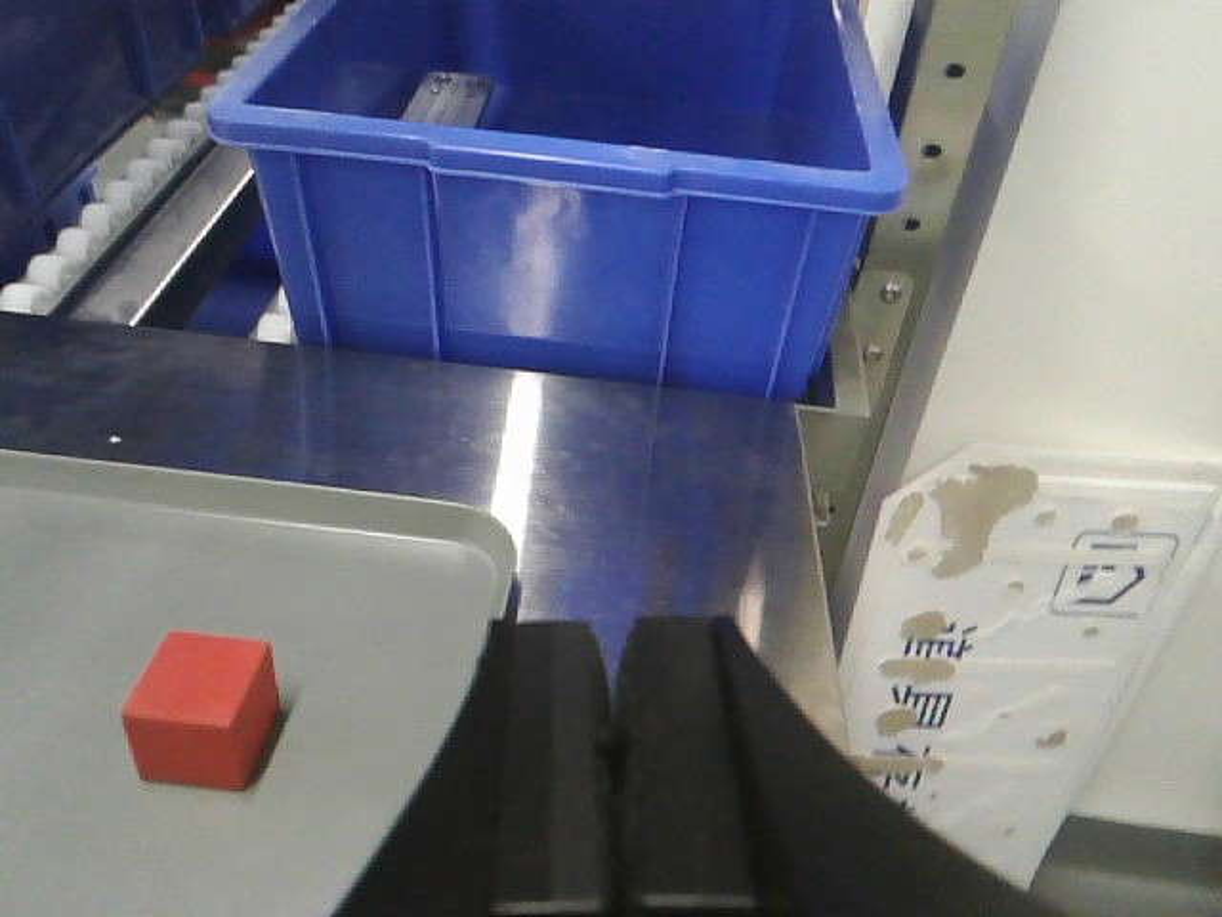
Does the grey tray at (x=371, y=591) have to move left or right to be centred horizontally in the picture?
right
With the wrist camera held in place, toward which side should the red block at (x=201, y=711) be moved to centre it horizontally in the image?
right
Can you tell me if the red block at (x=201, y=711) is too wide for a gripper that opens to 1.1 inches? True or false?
true
